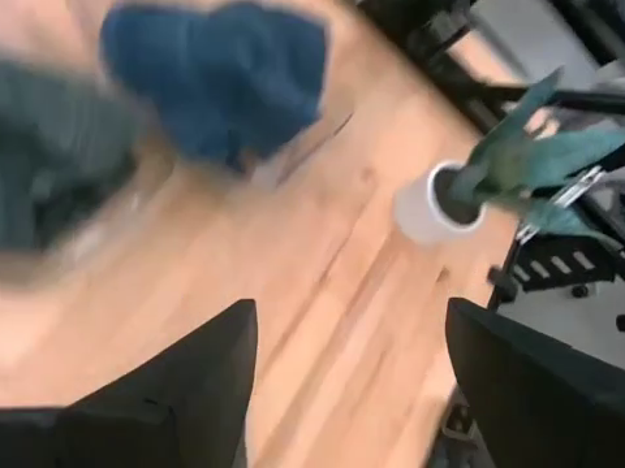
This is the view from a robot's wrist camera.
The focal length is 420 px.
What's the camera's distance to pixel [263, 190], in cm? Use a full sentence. The estimated depth of pixel [263, 190] from the camera is 51.2 centimetres.
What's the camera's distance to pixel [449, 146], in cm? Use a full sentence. The estimated depth of pixel [449, 146] from the camera is 69.3 centimetres.
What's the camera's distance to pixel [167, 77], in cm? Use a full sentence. The estimated depth of pixel [167, 77] from the camera is 38.9 centimetres.
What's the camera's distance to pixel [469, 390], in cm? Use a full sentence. The estimated depth of pixel [469, 390] from the camera is 9.4 centimetres.
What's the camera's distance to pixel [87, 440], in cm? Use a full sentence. The estimated depth of pixel [87, 440] from the camera is 4.0 centimetres.
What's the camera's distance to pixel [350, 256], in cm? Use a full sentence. The estimated depth of pixel [350, 256] from the camera is 54.2 centimetres.
